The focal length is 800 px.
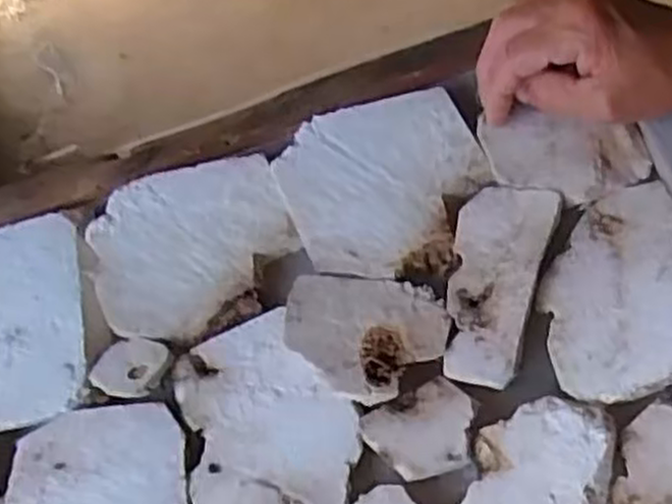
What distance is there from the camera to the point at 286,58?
1590 mm

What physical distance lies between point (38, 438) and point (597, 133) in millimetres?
331

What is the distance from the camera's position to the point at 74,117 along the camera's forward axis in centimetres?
170.4

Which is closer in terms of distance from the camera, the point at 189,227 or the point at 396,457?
the point at 396,457

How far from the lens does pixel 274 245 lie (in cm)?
45.4

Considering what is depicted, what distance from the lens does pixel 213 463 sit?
41.7 cm

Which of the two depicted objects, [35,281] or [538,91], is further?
[35,281]

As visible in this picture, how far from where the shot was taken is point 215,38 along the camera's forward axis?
1632mm

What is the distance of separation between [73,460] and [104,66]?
1.438m

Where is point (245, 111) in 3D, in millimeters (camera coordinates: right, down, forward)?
(-51, -82, 480)

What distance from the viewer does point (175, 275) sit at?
456mm

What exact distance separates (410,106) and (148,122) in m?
1.329

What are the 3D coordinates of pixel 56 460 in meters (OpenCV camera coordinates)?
(-0.139, 0.105, 0.432)

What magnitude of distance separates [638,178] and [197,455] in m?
0.271

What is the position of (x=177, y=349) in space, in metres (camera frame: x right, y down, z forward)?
(-0.083, 0.052, 0.449)

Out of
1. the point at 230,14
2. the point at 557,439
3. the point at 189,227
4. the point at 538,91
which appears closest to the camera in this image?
the point at 557,439

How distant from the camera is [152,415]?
17.03 inches

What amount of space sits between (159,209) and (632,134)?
26.5 cm

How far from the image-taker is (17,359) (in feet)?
1.498

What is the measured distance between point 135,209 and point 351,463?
187mm

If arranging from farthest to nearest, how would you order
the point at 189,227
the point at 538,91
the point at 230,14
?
the point at 230,14 → the point at 189,227 → the point at 538,91

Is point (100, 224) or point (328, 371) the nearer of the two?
point (328, 371)

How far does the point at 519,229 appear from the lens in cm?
41.2
